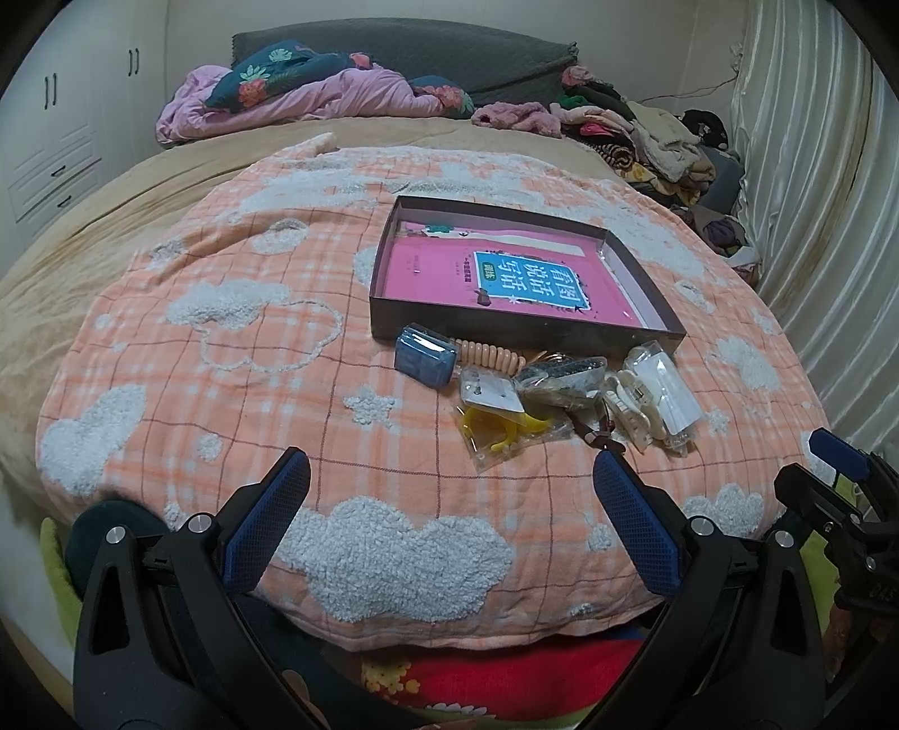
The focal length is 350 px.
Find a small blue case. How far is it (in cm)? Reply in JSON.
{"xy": [426, 356], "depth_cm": 24.1}
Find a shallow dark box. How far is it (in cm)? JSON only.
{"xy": [516, 331], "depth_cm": 27.6}
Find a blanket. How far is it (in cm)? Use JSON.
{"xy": [354, 92], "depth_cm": 111.3}
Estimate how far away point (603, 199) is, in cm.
69.8
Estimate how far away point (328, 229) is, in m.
0.391
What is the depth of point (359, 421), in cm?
22.8
